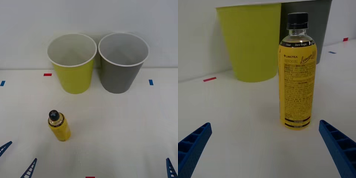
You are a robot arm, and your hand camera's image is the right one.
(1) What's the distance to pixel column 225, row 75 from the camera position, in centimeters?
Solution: 55.5
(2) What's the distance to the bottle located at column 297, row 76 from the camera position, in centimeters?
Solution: 22.9
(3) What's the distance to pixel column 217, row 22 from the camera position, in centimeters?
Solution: 49.5
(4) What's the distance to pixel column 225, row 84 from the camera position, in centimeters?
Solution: 48.4
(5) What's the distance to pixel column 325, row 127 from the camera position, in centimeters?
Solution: 12.8
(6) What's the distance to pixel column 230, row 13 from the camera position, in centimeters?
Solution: 36.6
